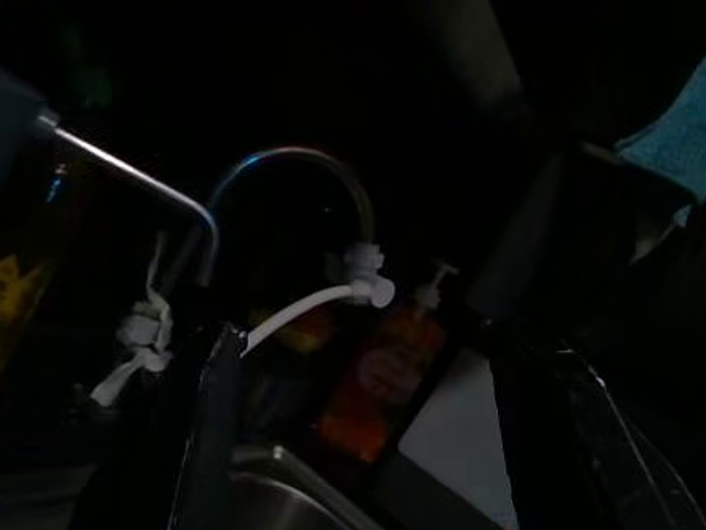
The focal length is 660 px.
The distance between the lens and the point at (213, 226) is 342 millimeters.
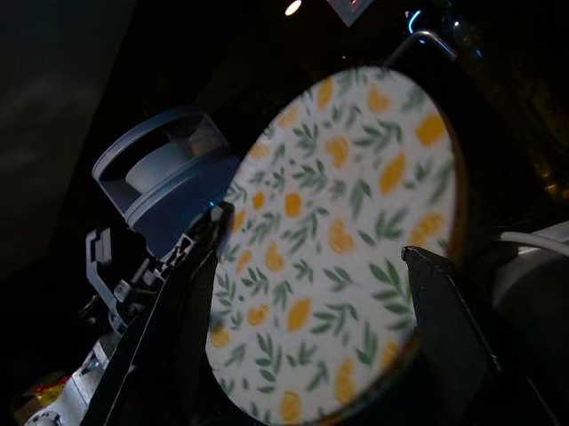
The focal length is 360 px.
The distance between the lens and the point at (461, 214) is 139 millimeters.
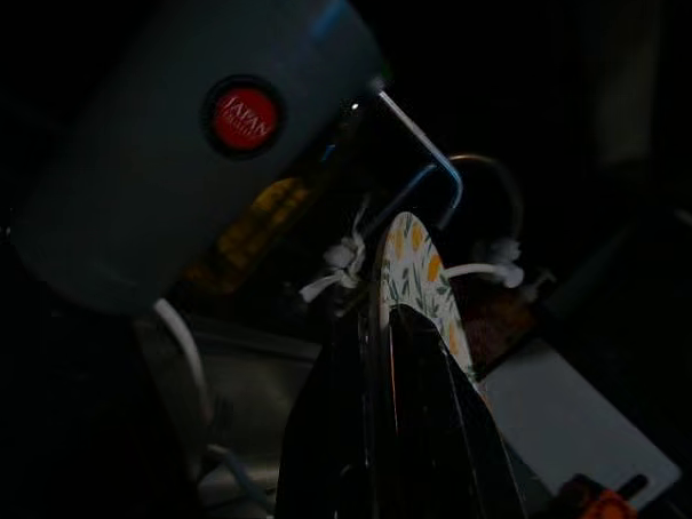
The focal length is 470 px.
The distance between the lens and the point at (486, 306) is 769 millimeters.
